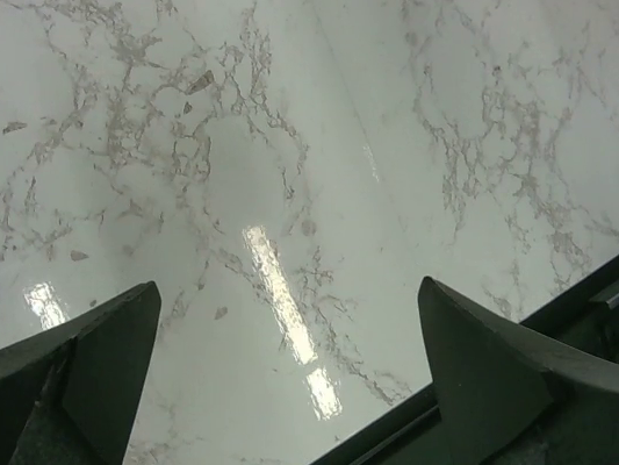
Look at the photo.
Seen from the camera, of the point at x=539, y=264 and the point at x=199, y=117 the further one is the point at x=539, y=264.
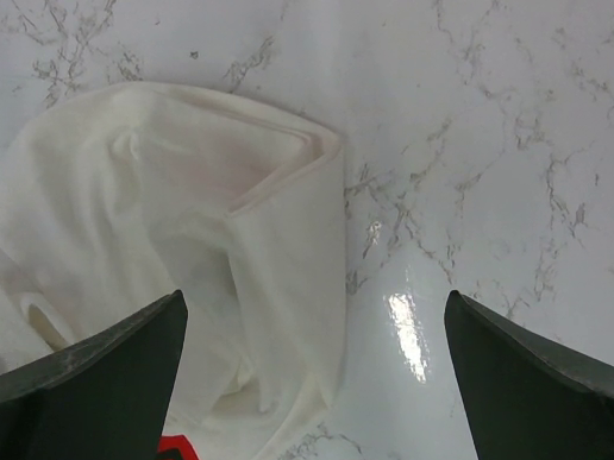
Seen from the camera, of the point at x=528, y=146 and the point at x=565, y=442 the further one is the point at x=528, y=146.
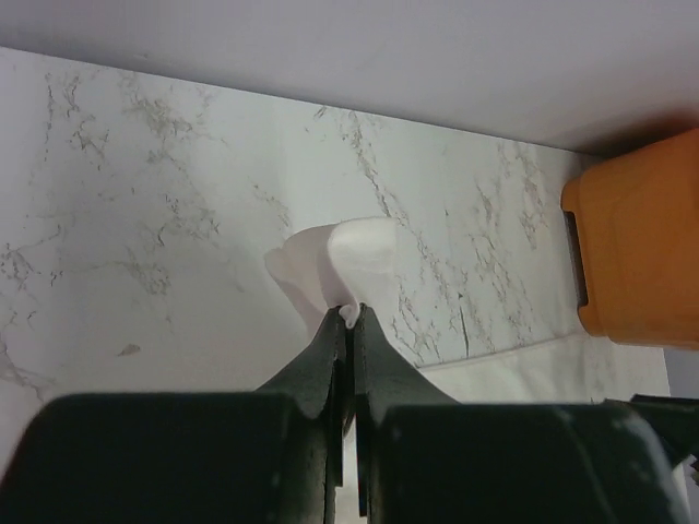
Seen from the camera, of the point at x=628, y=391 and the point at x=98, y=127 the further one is the point at x=628, y=391.
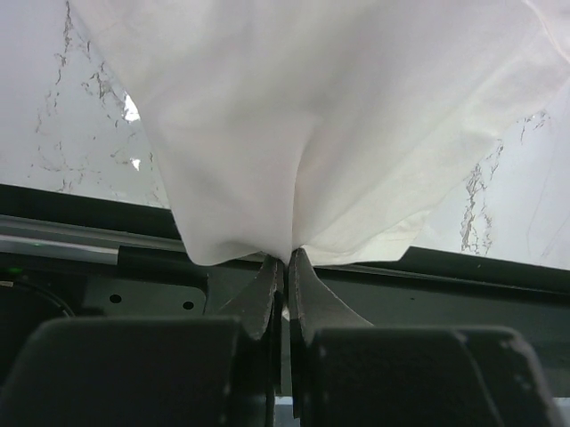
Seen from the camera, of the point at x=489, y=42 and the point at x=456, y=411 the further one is the point at x=489, y=42.
